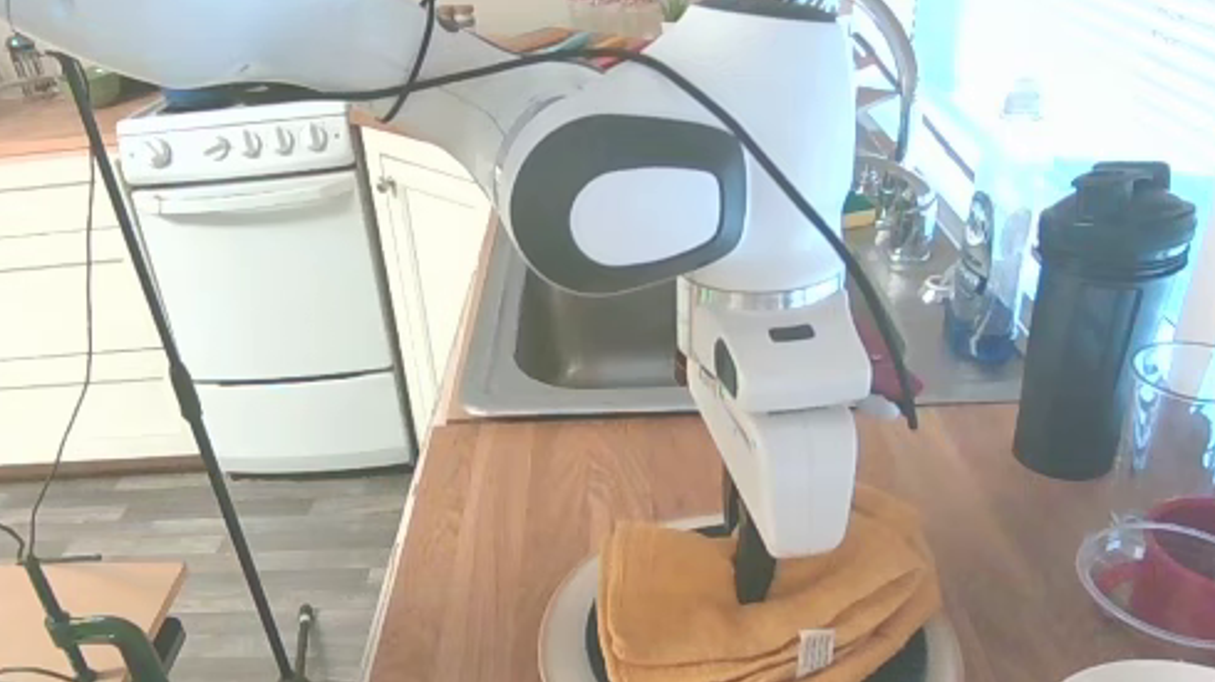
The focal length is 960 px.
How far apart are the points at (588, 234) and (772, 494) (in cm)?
15.2
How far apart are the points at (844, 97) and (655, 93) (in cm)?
8.8
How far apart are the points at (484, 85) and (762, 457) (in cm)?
24.7
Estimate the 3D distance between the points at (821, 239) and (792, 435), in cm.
9.7
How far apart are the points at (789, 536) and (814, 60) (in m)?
0.221
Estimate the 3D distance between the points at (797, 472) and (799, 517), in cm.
2.4
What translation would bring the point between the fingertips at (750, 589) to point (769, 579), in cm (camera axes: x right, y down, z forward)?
0.7, -0.9, -1.8
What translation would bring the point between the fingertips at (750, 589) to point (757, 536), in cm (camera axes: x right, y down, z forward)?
-0.7, -3.9, -4.2
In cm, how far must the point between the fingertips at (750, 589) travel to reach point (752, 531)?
6.2
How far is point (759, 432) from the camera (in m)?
0.456
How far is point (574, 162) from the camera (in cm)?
42.1
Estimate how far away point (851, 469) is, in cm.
45.6
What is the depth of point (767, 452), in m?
0.454
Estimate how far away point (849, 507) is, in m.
0.462
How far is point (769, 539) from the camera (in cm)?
47.2
